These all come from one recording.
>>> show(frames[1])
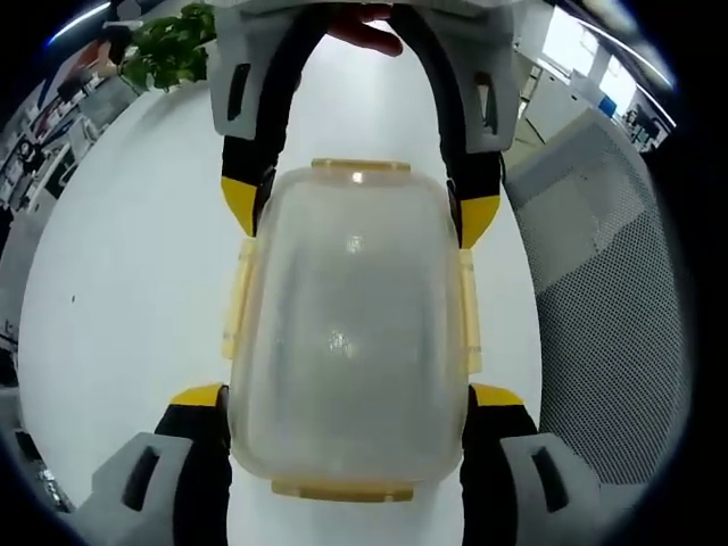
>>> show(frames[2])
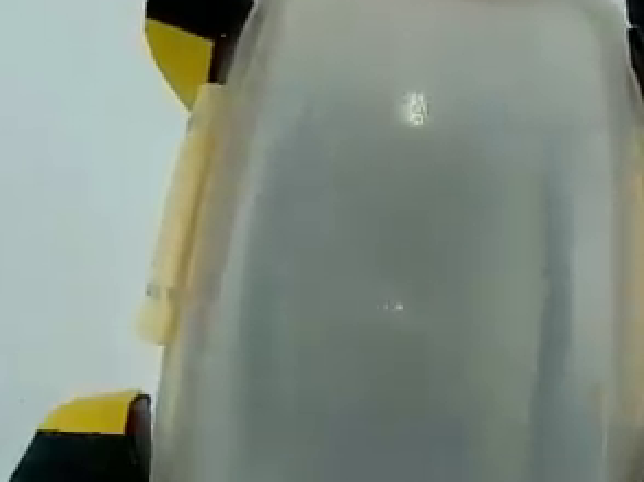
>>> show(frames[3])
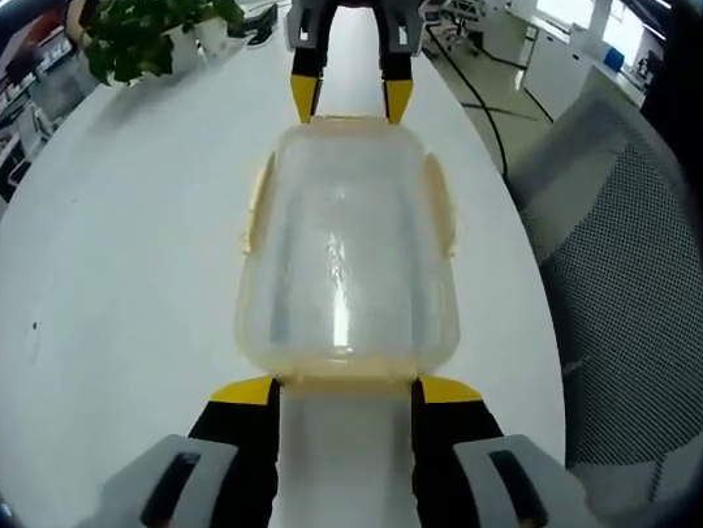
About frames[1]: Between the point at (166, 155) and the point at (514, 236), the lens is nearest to the point at (514, 236).
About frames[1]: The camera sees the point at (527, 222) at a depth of 231mm.
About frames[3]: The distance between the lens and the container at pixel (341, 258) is 205mm.
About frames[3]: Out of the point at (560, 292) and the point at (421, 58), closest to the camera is the point at (560, 292).
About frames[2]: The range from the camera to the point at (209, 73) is 113mm.
